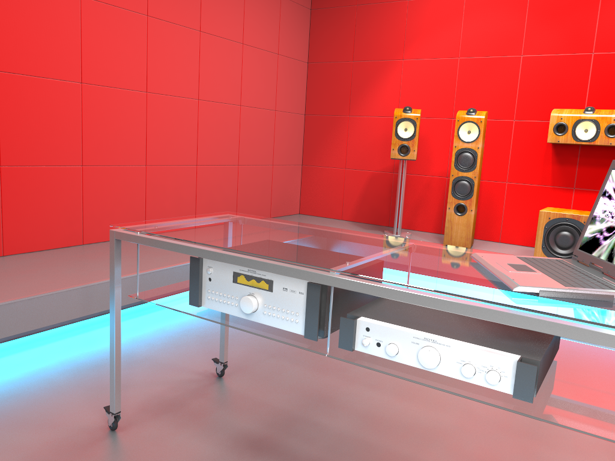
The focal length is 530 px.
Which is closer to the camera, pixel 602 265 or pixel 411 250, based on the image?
pixel 602 265

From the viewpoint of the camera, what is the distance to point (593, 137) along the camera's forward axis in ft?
12.4

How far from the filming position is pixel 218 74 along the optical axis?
421 cm

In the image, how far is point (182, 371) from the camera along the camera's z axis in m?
2.23

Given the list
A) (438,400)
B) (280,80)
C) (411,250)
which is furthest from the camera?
(280,80)

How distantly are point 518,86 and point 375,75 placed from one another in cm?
126

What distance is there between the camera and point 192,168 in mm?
4108

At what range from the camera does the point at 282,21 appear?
481cm

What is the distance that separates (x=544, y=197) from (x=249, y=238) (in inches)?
132

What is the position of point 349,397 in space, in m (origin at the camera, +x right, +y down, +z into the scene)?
(0.17, 0.65, 2.08)

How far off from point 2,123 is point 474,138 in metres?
3.07

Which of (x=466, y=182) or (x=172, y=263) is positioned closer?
(x=172, y=263)

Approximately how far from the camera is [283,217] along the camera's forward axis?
516 cm

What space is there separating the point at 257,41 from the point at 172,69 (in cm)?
103

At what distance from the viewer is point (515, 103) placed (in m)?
4.25

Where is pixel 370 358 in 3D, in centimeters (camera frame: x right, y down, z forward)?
(15, 30, 126)

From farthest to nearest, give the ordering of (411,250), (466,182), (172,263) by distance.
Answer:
(466,182) > (172,263) > (411,250)

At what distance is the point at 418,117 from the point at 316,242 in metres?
2.90

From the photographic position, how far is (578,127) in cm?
383

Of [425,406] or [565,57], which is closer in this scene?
[425,406]

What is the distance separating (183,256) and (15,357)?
3.81ft

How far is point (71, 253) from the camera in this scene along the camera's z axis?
3.15 m

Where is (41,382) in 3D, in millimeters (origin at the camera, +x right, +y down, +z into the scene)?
(-1026, 588, 2057)
